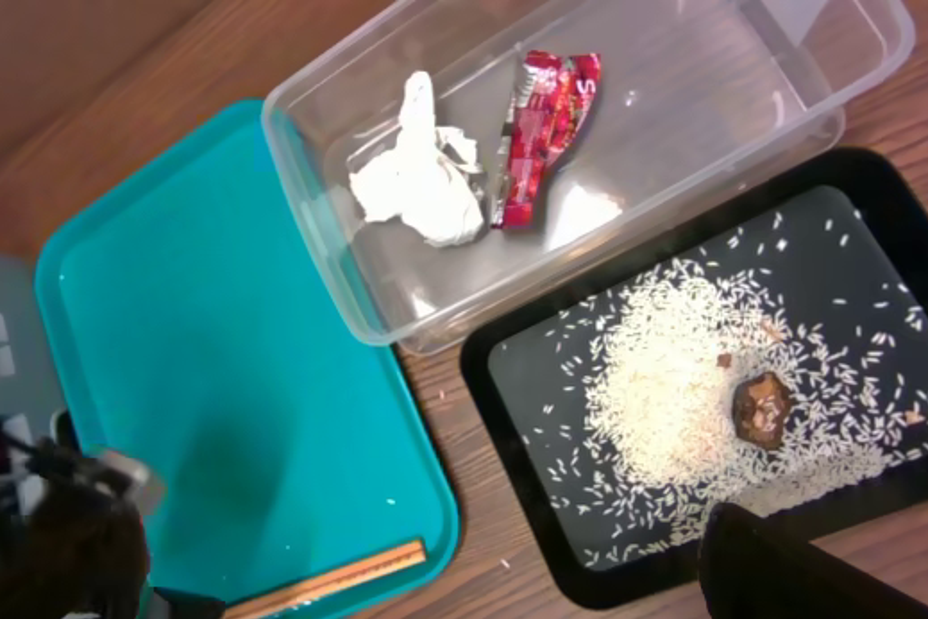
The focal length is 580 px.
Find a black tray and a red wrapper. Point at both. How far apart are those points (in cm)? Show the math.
Black tray: at (852, 170), depth ≈ 34.0 cm
Red wrapper: at (558, 86), depth ≈ 39.0 cm
Gap across the image ≈ 17.6 cm
Depth gap = 39.0 − 34.0 = 5.0 cm
Distance = √(gap across the image² + depth gap²) = √(17.6² + 5.0²) = 18.3 cm
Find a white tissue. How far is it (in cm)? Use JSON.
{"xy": [412, 185], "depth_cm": 40.2}
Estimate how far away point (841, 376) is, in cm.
34.0
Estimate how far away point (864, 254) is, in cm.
34.1
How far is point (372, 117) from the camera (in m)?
0.442
